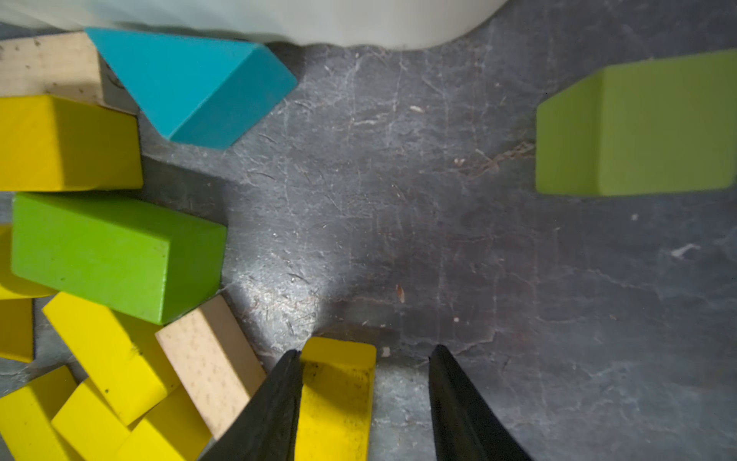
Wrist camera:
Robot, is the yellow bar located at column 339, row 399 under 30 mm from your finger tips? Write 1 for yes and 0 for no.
1
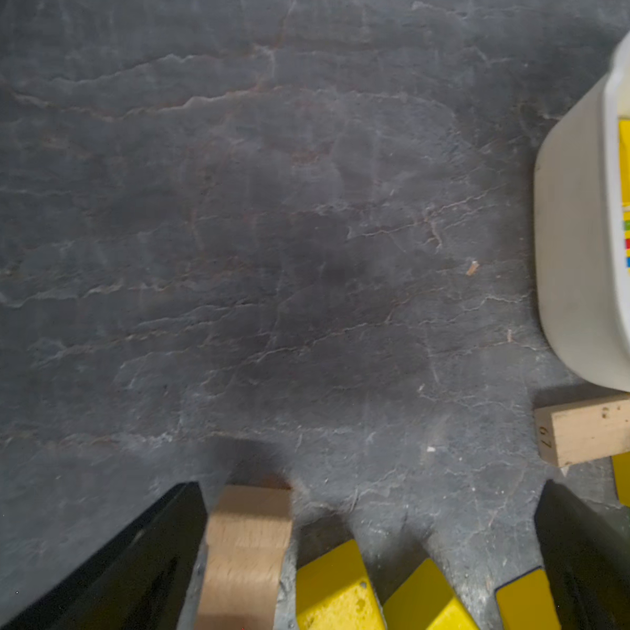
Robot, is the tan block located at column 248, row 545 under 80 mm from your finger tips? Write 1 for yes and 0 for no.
1
